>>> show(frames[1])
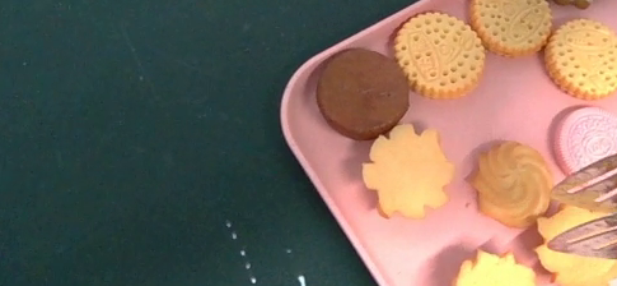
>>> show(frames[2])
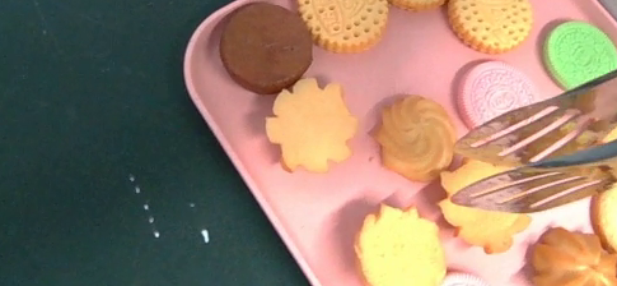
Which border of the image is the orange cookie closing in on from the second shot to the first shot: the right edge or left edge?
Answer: right edge
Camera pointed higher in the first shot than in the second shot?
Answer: yes
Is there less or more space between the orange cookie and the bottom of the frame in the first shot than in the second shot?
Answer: less
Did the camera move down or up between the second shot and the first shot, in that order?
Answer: up
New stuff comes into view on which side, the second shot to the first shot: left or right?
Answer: left
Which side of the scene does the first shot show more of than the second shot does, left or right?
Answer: left
